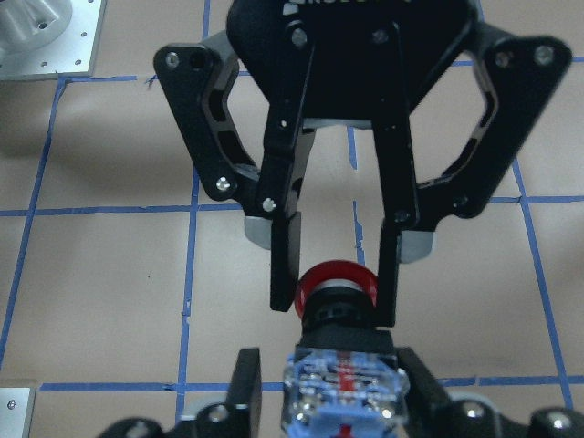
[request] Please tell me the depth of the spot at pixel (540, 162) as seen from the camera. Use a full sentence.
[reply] The estimated depth of the spot at pixel (540, 162) from the camera is 24.7 inches.
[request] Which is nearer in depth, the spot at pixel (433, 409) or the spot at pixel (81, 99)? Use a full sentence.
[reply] The nearer to the camera, of the spot at pixel (433, 409) and the spot at pixel (81, 99), is the spot at pixel (433, 409).
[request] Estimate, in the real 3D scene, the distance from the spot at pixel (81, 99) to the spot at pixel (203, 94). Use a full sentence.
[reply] As the crow flies, the spot at pixel (81, 99) to the spot at pixel (203, 94) is 26.1 inches.
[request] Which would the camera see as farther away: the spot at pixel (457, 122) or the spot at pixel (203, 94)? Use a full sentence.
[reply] As for the spot at pixel (457, 122) and the spot at pixel (203, 94), the farther away is the spot at pixel (457, 122).
